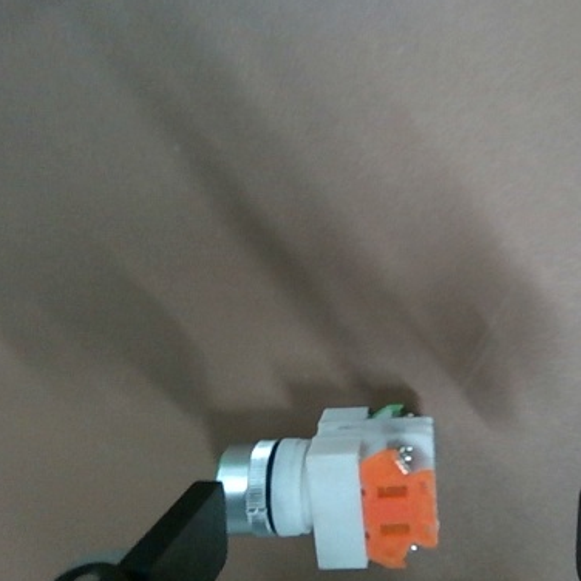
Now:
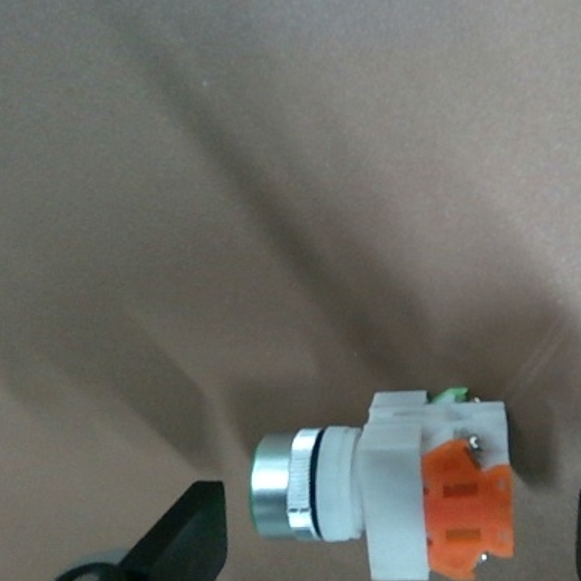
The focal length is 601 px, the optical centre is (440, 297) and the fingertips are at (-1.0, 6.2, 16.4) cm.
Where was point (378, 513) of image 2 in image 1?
[323, 512]
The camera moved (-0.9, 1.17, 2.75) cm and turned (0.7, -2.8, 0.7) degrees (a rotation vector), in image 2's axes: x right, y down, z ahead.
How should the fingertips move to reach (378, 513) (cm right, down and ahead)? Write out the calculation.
In image 1: (323, 512)
Lens distortion: small
Corrected for the turn = (323, 512) rotated by (-0.7, 2.8, -0.7) degrees = (355, 520)
Disparity in x = 355 - 378 = -23 px
Pixels from centre = 355 - 440 = -85 px
Depth = (focal length × move right - pixels from centre × move ahead) / disparity = (601 × (-0.9) - (-85) × 2.75) / (-23) = (-540.9 - (-233.75)) / (-23) = -307.15 / (-23) = 13.4 cm
Right of the camera = (x - centre x) × depth / focal length = (378 - 440) × 13.4 / 601 = -1.4 cm
Down from the camera = (y - centre y) × depth / focal length = (513 - 297) × 13.4 / 601 = 4.8 cm
From the fingertips = (right, down, depth) - fingertips = (-1.4, 4.8, 13.4) - (-1.0, 6.2, 16.4) = (-0.4, -1.4, -3.0) cm
Is that point where the fingertips would close? maybe
